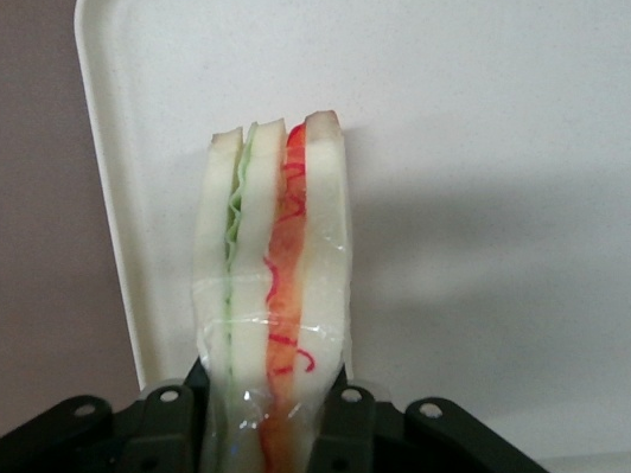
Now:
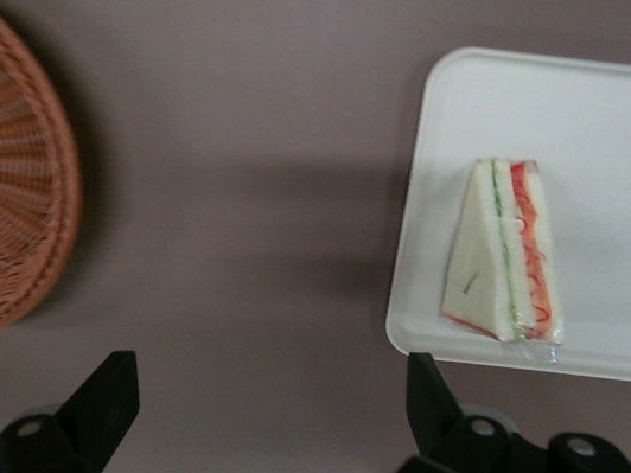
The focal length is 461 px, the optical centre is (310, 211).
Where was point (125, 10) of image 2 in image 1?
out of view
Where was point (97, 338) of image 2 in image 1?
out of view
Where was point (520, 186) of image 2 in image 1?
[298, 177]
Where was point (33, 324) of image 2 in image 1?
out of view
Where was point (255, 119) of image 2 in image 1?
out of view
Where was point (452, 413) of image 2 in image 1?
on the gripper
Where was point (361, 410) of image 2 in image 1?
out of view
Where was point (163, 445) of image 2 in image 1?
out of view
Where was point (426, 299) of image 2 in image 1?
hidden
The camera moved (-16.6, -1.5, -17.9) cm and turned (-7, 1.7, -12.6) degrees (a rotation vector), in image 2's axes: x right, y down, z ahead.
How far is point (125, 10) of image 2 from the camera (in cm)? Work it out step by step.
Match in image 1: out of view, so can't triangulate
Depth by eye ≈ 35.1 cm
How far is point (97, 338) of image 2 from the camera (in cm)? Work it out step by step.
Match in image 1: out of view, so can't triangulate
Depth by eye ≈ 43.0 cm
